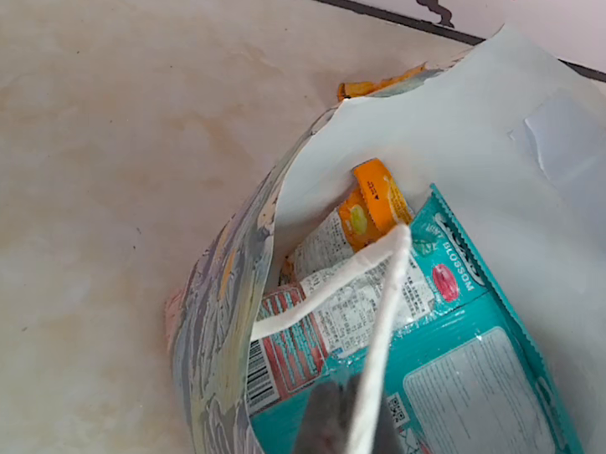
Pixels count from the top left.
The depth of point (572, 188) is twenty-six centimetres.
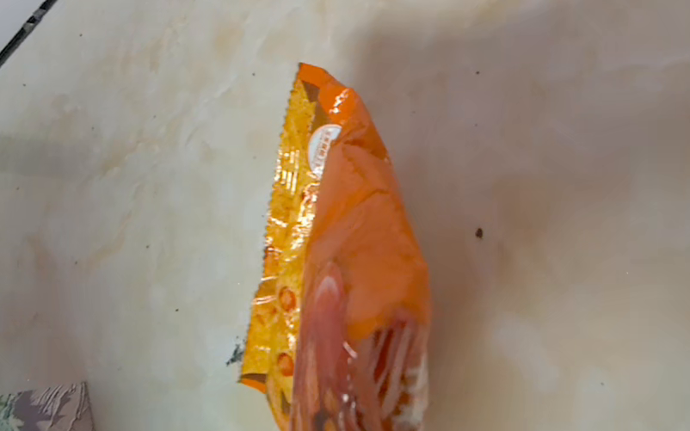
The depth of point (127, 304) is thirty-five centimetres.
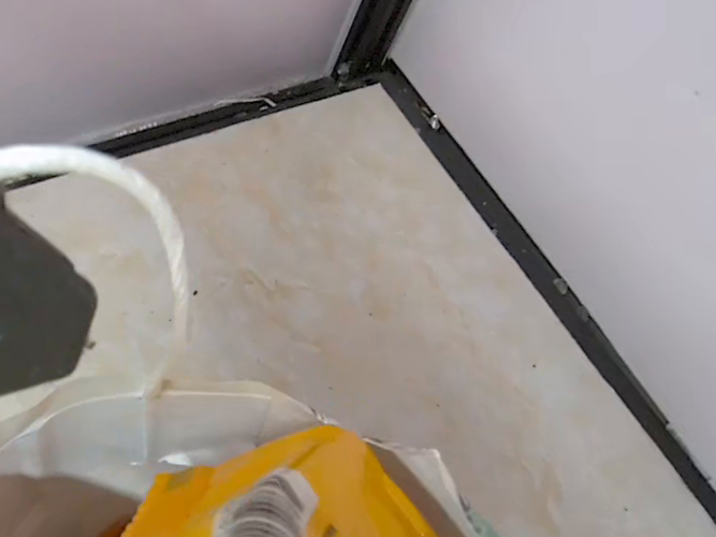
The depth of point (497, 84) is sixty-seven centimetres.
